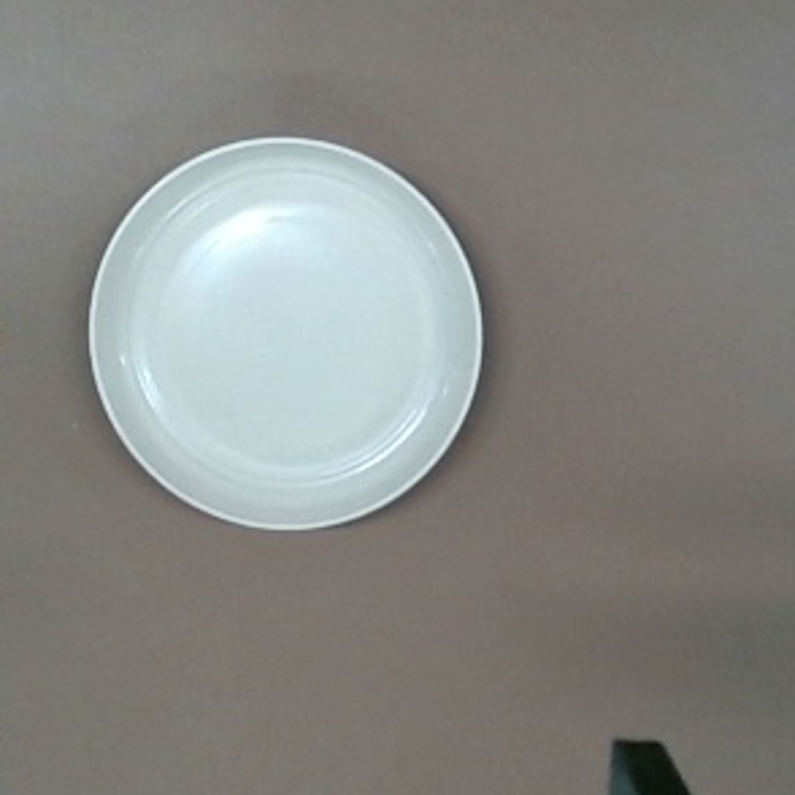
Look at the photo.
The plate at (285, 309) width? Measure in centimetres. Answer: Something like 19.7 cm.
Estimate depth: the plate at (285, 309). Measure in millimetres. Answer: Looks like 544 mm.
